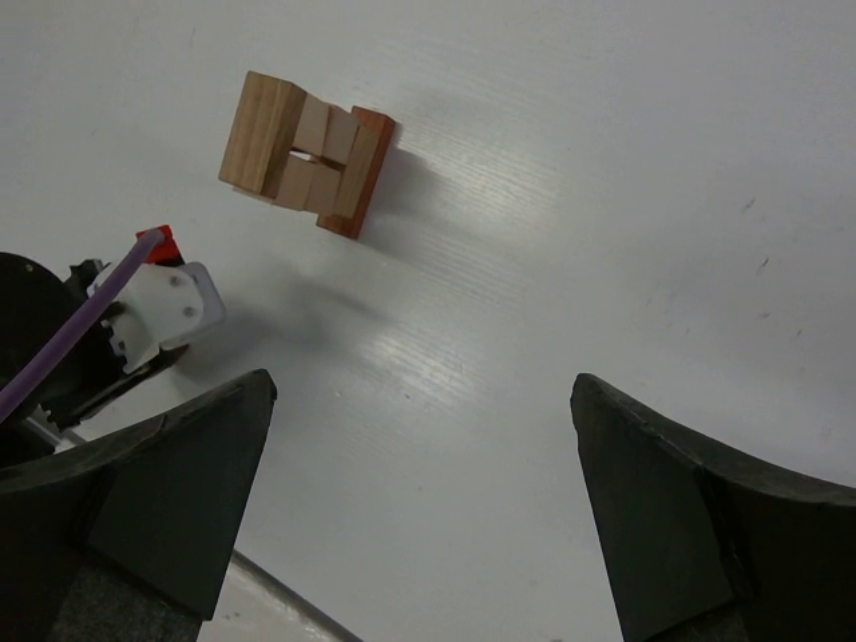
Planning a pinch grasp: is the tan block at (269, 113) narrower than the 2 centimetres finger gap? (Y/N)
N
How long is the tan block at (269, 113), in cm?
6.0 centimetres
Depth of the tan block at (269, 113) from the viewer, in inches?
10.6 inches
